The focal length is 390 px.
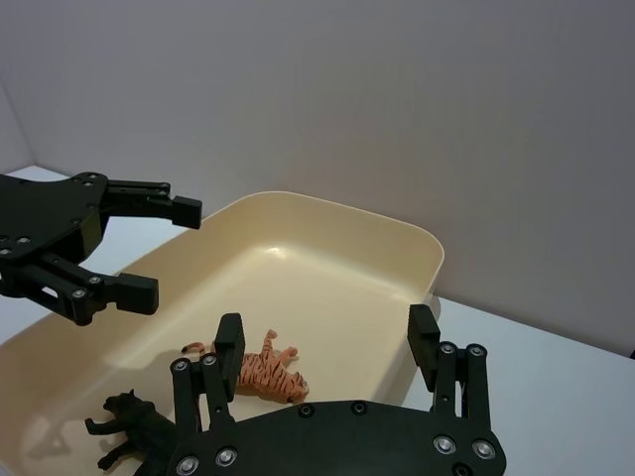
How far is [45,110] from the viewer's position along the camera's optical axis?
637mm

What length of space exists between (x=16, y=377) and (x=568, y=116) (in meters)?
0.471

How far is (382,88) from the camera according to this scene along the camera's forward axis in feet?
1.200

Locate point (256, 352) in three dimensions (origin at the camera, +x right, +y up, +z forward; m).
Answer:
(-0.061, -0.111, 0.376)

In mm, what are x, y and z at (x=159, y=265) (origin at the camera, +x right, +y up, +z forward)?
(-159, -27, 386)

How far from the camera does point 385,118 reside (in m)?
0.379

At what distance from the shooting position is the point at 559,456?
0.295 metres

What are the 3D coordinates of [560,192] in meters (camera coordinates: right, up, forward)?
(0.211, 0.040, 0.339)

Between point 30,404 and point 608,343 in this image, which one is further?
point 608,343

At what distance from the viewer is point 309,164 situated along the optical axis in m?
0.447

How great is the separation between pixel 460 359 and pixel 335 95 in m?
0.308

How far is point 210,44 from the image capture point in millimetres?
428

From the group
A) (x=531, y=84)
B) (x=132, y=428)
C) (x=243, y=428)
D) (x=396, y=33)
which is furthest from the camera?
(x=396, y=33)

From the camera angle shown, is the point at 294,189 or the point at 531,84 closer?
the point at 531,84

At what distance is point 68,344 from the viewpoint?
0.322 meters

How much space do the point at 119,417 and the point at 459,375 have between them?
261 mm

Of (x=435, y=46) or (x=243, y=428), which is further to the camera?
(x=435, y=46)

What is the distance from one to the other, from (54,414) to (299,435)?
0.983 feet

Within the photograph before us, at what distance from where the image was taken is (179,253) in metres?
0.404

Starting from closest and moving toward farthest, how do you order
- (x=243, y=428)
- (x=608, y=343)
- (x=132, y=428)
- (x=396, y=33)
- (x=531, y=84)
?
(x=243, y=428) → (x=132, y=428) → (x=531, y=84) → (x=396, y=33) → (x=608, y=343)

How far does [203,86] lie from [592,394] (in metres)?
0.508

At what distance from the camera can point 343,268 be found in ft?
1.543

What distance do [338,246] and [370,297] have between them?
0.237ft
